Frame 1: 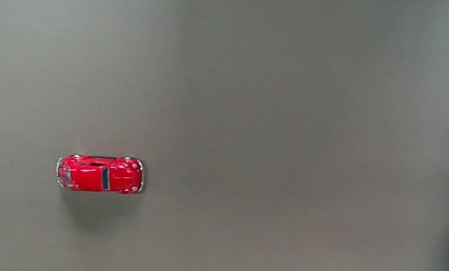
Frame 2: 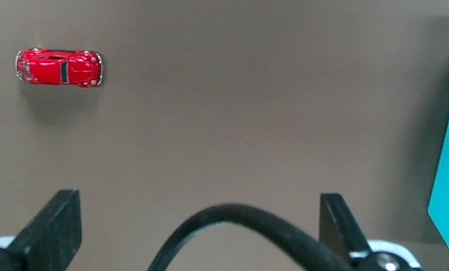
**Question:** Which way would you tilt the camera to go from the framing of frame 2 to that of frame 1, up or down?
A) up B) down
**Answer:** A

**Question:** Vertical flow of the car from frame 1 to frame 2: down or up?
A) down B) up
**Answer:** B

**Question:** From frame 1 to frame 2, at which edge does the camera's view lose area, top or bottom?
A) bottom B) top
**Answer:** B

